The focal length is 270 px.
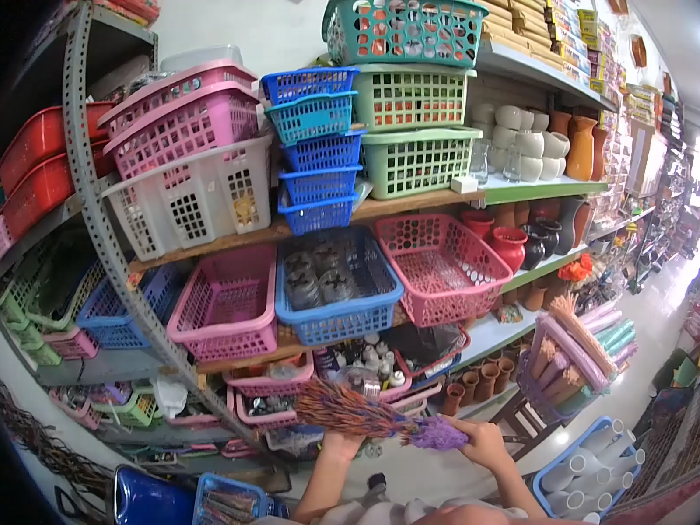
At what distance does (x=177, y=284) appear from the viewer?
0.79 m

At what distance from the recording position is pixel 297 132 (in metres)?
0.32

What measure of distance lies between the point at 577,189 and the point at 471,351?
812 mm

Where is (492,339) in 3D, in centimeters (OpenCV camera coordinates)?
(63.0, 35.1, 104.1)

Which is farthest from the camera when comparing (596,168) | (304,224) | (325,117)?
(596,168)

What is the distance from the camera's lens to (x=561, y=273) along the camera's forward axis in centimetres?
97.4

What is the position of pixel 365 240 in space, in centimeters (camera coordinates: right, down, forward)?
(5.3, -7.9, 93.8)

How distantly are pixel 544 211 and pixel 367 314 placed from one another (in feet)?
2.82

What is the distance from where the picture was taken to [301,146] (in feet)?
1.18

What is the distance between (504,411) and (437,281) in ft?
2.47

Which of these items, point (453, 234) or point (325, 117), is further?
point (453, 234)

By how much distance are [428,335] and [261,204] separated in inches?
26.37

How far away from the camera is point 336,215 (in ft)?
1.45

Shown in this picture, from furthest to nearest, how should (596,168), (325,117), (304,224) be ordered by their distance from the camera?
(596,168) > (304,224) > (325,117)

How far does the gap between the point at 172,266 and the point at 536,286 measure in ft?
5.27

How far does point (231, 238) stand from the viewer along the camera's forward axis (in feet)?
1.53

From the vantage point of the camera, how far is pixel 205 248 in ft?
1.49

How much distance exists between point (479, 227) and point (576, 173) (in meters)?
0.50

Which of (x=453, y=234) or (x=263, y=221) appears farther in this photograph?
(x=453, y=234)

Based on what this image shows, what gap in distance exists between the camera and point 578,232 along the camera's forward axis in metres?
0.91

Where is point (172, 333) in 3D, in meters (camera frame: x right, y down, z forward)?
(-0.452, 0.175, 0.549)

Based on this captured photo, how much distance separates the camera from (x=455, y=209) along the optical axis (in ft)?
3.15
